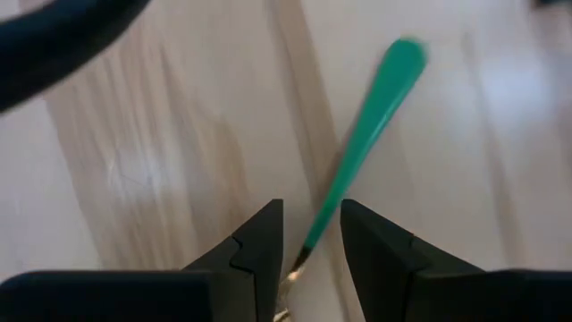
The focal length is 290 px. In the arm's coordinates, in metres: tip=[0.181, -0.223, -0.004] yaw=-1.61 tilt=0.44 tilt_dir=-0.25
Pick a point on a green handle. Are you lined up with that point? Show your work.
Green handle: at (402, 66)
Spot straight below the gripper: (309, 211)
Error right in the picture ≈ 0.041 m
Error up in the picture ≈ 0.062 m
Picture right, in the arm's axes = (cos(yaw), sin(yaw)) = (cos(-1.61), sin(-1.61)) = (-0.039, -0.999)
Picture up, in the arm's axes = (-sin(yaw), cos(yaw)) = (0.999, -0.039)
Move = error right × picture right + error up × picture up = 0.041 × (-0.039, -0.999) + 0.062 × (0.999, -0.039) = (0.060, -0.043) m
New position = tip + move = (0.181, -0.223) + (0.060, -0.043) = (0.241, -0.266) m
Distance to move = √(0.060² + (-0.043)²) = 0.074 m
Lined up (within 0.02 m)? 0.074 ≥ 0.02, so no
